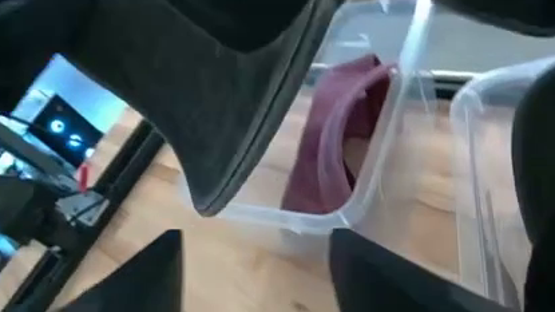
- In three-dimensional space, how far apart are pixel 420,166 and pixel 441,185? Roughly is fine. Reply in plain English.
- I'd say 0.03 metres.
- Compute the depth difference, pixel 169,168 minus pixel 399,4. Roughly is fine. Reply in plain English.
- Roughly 0.24 metres farther from the camera.
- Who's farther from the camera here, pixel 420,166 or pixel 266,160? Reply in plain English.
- Pixel 266,160 sits farther back.
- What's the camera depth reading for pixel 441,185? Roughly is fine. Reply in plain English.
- Close to 0.45 metres.
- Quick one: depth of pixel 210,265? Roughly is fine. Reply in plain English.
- About 0.53 metres from the camera.
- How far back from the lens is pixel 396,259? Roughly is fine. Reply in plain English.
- Pixel 396,259 sits about 0.09 metres away.
